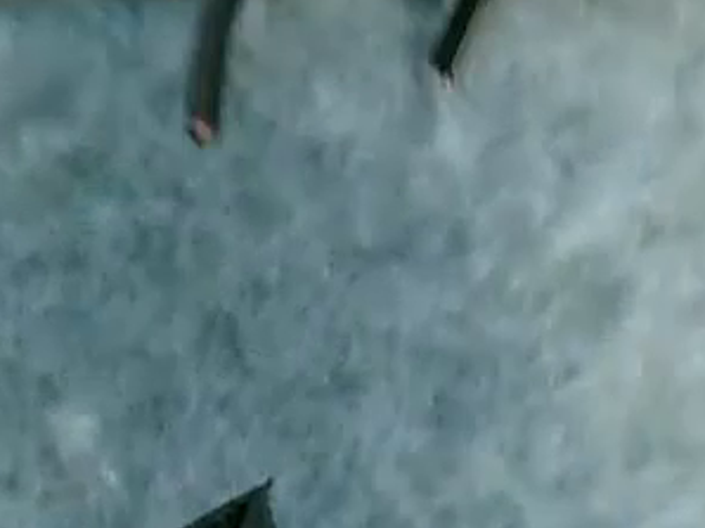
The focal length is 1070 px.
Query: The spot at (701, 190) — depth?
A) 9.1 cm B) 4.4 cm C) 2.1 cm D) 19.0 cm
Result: D)
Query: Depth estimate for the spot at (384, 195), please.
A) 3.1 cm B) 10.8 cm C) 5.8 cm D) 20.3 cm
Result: D)
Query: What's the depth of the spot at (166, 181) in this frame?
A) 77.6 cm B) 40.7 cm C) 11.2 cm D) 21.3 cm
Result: D)
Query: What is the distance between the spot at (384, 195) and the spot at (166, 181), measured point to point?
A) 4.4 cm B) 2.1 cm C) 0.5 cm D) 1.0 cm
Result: A)
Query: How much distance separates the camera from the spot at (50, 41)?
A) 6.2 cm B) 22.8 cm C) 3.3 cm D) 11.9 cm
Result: B)
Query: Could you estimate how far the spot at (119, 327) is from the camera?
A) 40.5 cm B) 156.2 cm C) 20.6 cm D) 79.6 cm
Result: C)
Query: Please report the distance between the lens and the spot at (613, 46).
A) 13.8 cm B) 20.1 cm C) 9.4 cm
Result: B)
